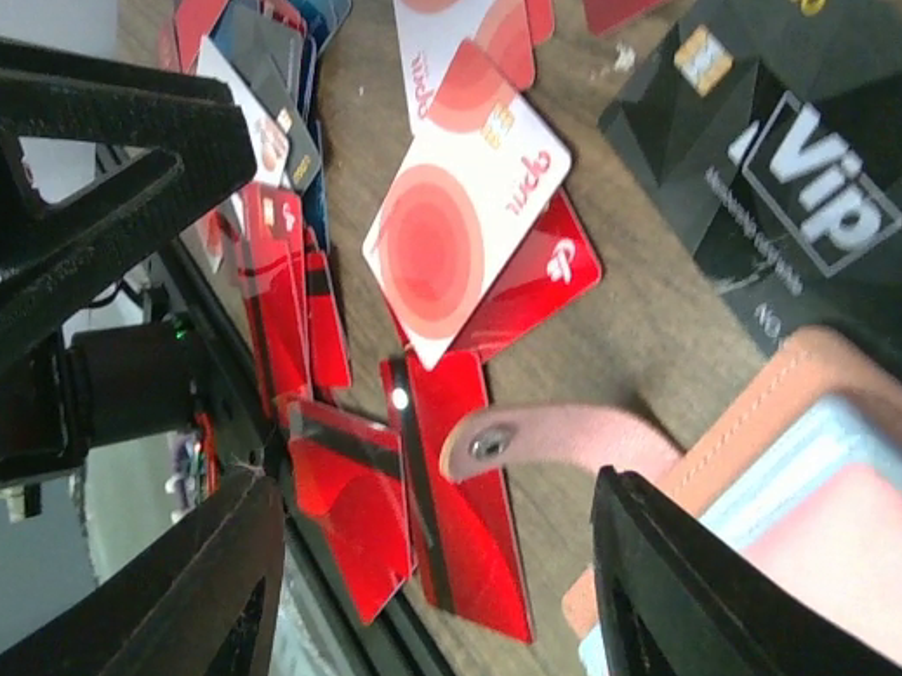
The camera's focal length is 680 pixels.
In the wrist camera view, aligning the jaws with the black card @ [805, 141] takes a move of 7 centimetres right and 4 centimetres up.
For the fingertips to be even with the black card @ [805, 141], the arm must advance 5 centimetres.
